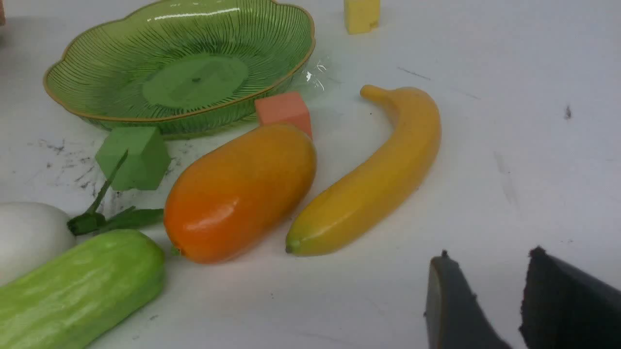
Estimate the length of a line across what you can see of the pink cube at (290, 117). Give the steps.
True span ≈ 3.8 cm
Edges: (259, 124), (309, 113)
Span in pixels = sqrt((309 - 259)^2 + (124 - 113)^2) = 51 px
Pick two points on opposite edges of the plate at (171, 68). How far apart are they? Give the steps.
True span ≈ 22.9 cm
Edges: (49, 69), (300, 69)
Span in pixels = 300 - 49 = 251 px
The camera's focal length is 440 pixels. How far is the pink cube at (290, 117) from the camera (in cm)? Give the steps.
Depth = focal length * true span / span in pixels = 440 * 3.8 / 51 = 32.8 cm
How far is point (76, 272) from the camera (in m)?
0.224
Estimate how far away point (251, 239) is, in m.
0.254
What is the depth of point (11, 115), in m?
0.429
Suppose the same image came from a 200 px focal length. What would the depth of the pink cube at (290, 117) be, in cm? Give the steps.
Depth = focal length * true span / span in pixels = 200 * 3.8 / 51 = 14.9 cm
